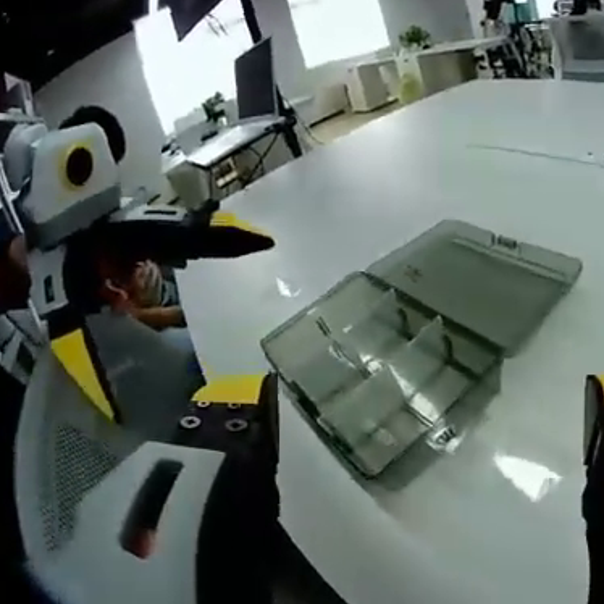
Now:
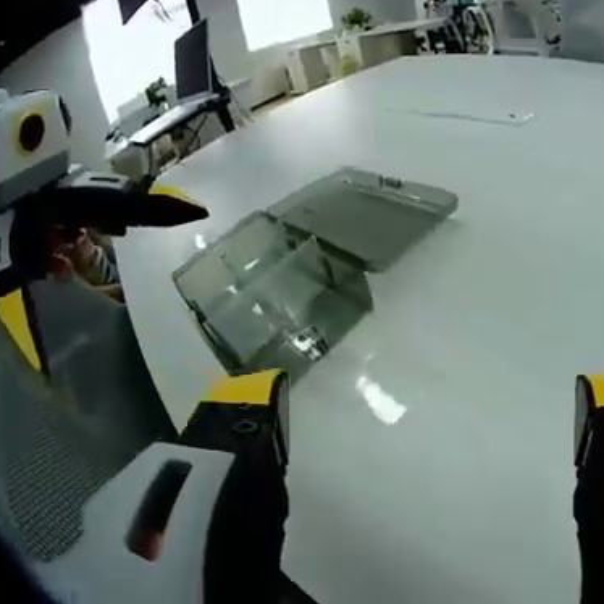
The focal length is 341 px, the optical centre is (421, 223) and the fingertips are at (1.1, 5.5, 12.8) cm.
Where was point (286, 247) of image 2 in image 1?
[395, 316]
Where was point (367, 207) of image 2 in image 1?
[481, 270]
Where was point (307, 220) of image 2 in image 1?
[415, 283]
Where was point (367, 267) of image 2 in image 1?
[503, 355]
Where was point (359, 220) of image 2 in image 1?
[476, 288]
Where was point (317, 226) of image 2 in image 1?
[428, 293]
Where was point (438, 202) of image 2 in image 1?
[561, 269]
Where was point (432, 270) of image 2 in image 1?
[559, 345]
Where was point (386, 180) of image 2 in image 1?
[499, 238]
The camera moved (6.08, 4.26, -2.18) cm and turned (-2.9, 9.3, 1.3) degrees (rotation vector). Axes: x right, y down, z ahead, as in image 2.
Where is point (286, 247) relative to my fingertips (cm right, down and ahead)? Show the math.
Match in image 1: (395, 316)
Lens distortion: too large to triangulate
Depth by eye ≈ 30.0 cm
Right of the camera ≈ -12.6 cm
Down from the camera ≈ 2.2 cm
From the fingertips = (right, down, depth) − fingertips = (-12.6, 2.2, 30.0) − (1.1, 5.5, 12.8) = (-13.7, -3.3, 17.2) cm
Would the fingertips close on that exact spot? no
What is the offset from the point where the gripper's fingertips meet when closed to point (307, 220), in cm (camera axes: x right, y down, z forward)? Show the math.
Match in image 1: (415, 283)
Lens distortion: too large to triangulate
Depth by eye ≈ 32.4 cm
Right of the camera ≈ -11.3 cm
Down from the camera ≈ -0.3 cm
From the fingertips = (right, down, depth) − fingertips = (-11.3, -0.3, 32.4) − (1.1, 5.5, 12.8) = (-12.4, -5.8, 19.6) cm
Would the fingertips close on that exact spot? no
